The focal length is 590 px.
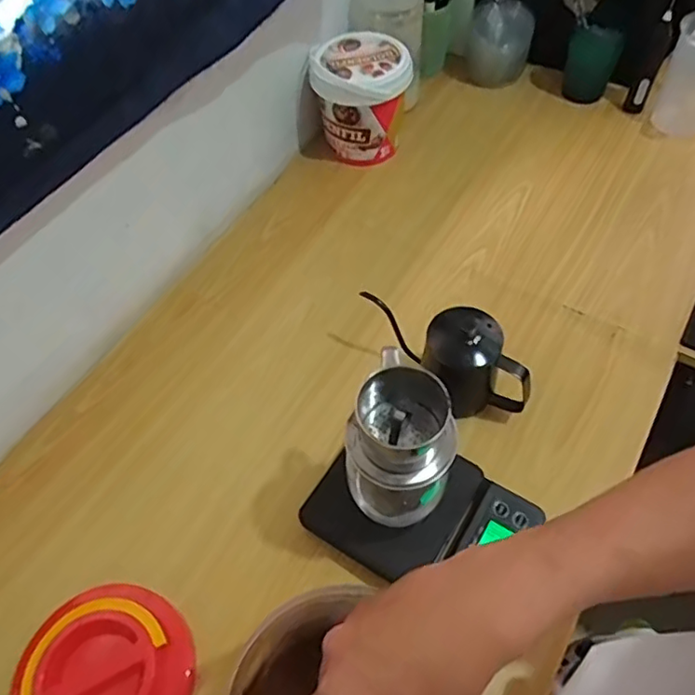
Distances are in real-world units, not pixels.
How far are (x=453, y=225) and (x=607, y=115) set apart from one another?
11.77 inches

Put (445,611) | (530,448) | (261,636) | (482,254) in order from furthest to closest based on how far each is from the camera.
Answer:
(482,254) > (530,448) > (261,636) > (445,611)

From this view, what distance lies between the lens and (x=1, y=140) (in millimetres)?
476

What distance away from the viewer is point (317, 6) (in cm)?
76.0

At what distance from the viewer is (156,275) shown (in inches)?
27.04

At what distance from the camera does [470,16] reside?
34.51 inches

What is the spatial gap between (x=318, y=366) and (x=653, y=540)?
41.2 cm

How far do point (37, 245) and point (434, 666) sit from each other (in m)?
0.523

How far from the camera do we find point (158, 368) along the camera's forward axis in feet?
2.194

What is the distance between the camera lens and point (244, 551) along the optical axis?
549 mm

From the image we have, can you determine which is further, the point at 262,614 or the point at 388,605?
the point at 262,614

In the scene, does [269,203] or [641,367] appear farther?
[269,203]

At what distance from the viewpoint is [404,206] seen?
0.795m

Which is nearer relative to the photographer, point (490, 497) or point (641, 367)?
point (490, 497)

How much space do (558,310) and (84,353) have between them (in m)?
0.546

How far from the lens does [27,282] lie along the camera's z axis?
23.23 inches

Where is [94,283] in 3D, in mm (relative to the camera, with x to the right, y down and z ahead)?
(-277, -70, 644)

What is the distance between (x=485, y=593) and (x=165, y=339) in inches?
19.38

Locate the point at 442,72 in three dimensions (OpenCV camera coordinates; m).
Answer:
(0.150, -0.433, 0.924)

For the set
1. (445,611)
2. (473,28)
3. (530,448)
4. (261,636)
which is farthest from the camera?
(473,28)

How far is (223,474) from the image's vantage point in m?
0.642

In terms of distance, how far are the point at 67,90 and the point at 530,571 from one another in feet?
1.705

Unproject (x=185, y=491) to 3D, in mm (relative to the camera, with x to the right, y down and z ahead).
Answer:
(-176, 157, 640)
